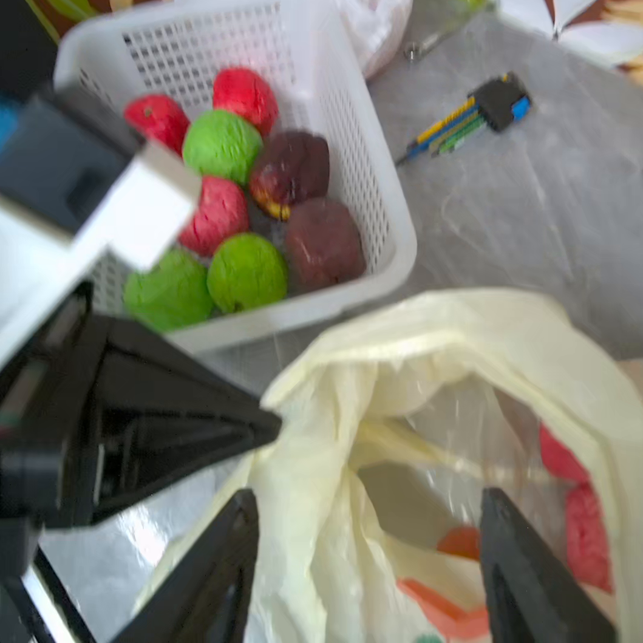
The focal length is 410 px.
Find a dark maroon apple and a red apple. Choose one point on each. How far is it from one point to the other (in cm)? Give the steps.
Dark maroon apple: pixel (292, 166), depth ≈ 35.6 cm
Red apple: pixel (155, 113), depth ≈ 38.7 cm
Gap in the image plane ≈ 14.7 cm
Depth gap = 38.7 − 35.6 = 3.1 cm
Straight-line distance = √(gap in the image plane² + depth gap²) = √(14.7² + 3.1²) = 15.0 cm
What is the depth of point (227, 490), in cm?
21.9
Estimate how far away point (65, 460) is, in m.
0.114
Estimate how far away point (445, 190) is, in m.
0.428
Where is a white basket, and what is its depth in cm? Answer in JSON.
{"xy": [159, 47], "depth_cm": 42.7}
